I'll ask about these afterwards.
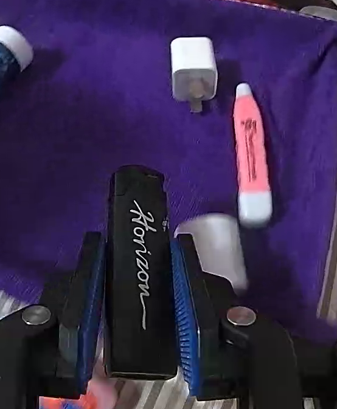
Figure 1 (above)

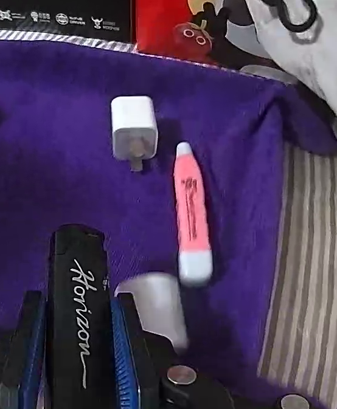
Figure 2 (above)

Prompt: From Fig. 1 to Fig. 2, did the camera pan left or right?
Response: Right

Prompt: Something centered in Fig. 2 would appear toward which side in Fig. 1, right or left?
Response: Right

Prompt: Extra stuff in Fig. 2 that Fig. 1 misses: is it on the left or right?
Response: Right

